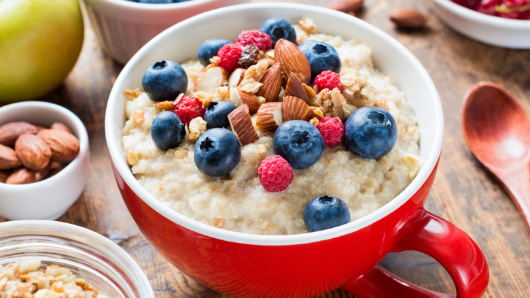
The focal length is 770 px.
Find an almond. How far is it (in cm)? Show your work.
Position in the image: (292, 60)
Edges: (276, 41), (308, 83)
Apparent size = √((308 - 276)² + (83 - 41)²) = 53 px
Physical size ≈ 1.9 cm
Distance from the camera = focal length · physical size / apparent size = 770 · 1.9 / 53 = 27.6 cm
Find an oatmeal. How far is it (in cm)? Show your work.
Position in the image: (308, 182)
Edges: (131, 170), (416, 127)
Apparent size = √((416 - 131)² + (170 - 127)²) = 288 px
Physical size ≈ 9.8 cm
Distance from the camera = focal length · physical size / apparent size = 770 · 9.8 / 288 = 26.2 cm
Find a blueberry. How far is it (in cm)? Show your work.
Position in the image: (370, 132)
Edges: (344, 135), (397, 128)
Apparent size = √((397 - 344)² + (135 - 128)²) = 53 px
Physical size ≈ 1.8 cm
Distance from the camera = focal length · physical size / apparent size = 770 · 1.8 / 53 = 26.2 cm
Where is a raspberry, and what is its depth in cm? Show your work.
Position in the image: (275, 173)
Edges: (272, 156), (278, 190)
Apparent size = √((278 - 272)² + (190 - 156)²) = 35 px
Physical size ≈ 1.1 cm
Distance from the camera = focal length · physical size / apparent size = 770 · 1.1 / 35 = 24.2 cm
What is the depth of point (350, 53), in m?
0.297
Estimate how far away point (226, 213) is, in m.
0.248
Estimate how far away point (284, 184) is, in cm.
24.9
